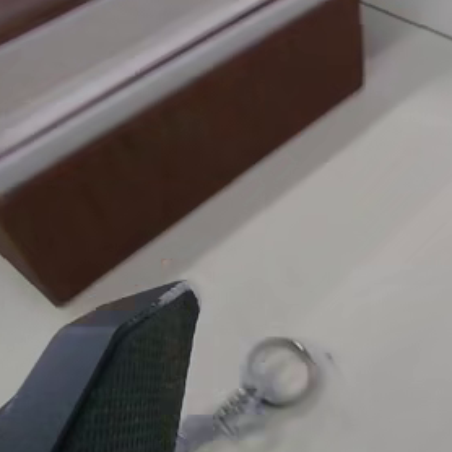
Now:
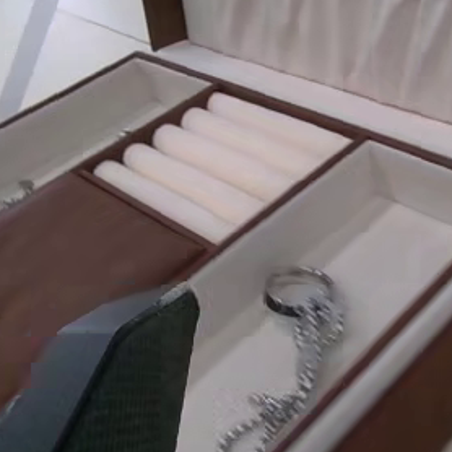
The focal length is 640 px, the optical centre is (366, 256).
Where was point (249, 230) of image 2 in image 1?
out of view
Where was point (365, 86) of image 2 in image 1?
out of view
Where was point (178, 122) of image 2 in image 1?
out of view
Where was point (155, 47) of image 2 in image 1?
out of view
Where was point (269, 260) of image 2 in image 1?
[136, 16]
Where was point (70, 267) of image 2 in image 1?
out of view
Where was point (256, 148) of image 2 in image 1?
out of view
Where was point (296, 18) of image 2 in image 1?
out of view
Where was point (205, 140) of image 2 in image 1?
out of view
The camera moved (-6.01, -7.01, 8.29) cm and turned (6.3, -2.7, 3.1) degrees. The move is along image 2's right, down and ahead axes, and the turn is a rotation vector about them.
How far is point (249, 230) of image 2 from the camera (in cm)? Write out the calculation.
In image 1: out of view, so can't triangulate
Depth ≈ 20.1 cm
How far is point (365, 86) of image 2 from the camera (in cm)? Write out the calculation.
In image 1: out of view, so can't triangulate
Depth ≈ 26.6 cm
